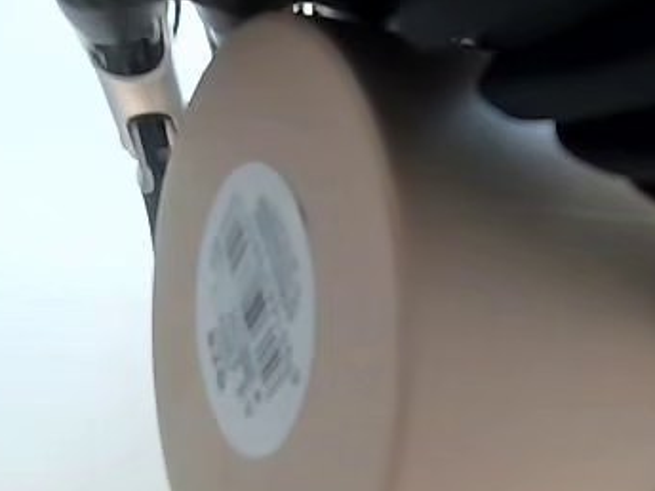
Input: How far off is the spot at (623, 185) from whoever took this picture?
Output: 8.4 centimeters
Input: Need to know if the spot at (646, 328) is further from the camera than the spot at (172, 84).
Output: nope
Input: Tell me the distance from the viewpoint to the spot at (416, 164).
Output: 7.4 centimeters
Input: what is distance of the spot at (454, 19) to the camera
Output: 6.4 centimeters
